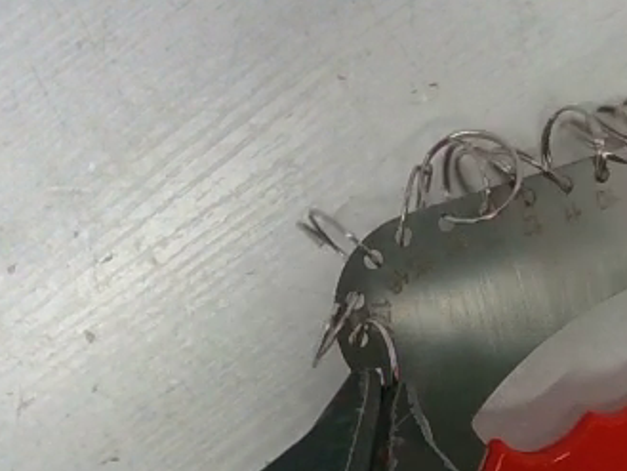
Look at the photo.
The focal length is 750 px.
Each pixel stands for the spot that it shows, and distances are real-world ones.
How much distance lies between point x=566, y=342 and point x=262, y=142, point to point? 3.7 inches
How far away does point x=566, y=342 sit from the point where this was shot? 7.4 inches
what's the real distance point x=92, y=111 to point x=393, y=187 3.0 inches
